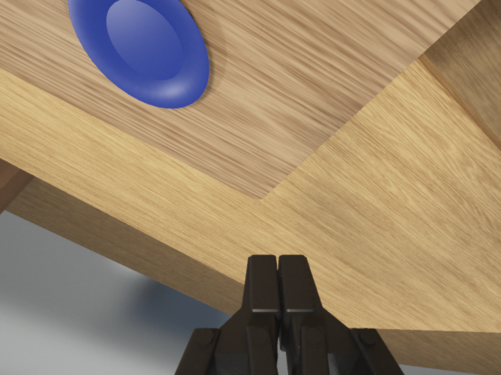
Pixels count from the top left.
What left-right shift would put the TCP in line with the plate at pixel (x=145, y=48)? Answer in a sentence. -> Measured left/right from the fingertips, the plate sits 13.7 centimeters to the left.
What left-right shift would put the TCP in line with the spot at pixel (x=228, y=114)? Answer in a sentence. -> Measured left/right from the fingertips, the spot at pixel (x=228, y=114) sits 4.0 centimeters to the left.
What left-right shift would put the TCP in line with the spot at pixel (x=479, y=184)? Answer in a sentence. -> Measured left/right from the fingertips, the spot at pixel (x=479, y=184) sits 28.6 centimeters to the right.
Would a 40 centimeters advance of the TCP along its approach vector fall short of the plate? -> No.
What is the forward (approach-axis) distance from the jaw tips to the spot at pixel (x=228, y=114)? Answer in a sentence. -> Projected onto the approach axis, the distance from the fingertips to the spot at pixel (x=228, y=114) comes to 31.7 centimeters.
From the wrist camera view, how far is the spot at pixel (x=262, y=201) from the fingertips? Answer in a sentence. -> Measured at the fingertips, my distance to the spot at pixel (x=262, y=201) is 44.7 centimeters.
